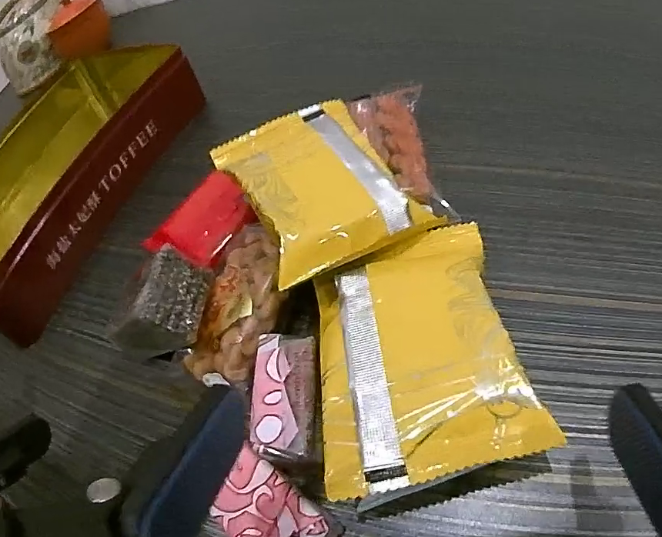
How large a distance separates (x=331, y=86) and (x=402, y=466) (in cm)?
26.0

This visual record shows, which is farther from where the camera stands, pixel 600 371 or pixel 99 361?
pixel 99 361

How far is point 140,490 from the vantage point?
70mm

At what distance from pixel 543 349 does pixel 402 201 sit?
83 mm

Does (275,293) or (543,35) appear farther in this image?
(543,35)

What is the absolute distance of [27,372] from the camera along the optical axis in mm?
244

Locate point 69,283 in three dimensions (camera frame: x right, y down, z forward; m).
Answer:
(-0.170, 0.011, 0.273)

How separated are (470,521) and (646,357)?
0.319ft

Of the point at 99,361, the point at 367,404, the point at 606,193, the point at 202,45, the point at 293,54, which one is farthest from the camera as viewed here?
the point at 202,45

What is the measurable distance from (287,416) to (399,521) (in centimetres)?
5.7

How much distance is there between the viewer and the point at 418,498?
0.517 feet

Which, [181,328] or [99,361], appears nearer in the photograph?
[181,328]

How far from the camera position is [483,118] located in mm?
258

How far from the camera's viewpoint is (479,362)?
14.0cm

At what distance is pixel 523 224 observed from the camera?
21.1 cm

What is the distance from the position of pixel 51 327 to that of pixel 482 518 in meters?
0.258

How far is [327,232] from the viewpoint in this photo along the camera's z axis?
180 millimetres

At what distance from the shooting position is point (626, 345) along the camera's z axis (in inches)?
6.50

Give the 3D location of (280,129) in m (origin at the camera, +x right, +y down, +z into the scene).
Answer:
(-0.026, -0.067, 0.225)

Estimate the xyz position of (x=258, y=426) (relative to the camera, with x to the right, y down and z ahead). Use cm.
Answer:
(-2.7, 5.4, 15.8)

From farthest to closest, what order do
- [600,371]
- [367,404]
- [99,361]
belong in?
[99,361] > [600,371] > [367,404]

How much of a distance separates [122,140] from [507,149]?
24.0 cm

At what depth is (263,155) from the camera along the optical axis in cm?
21.3
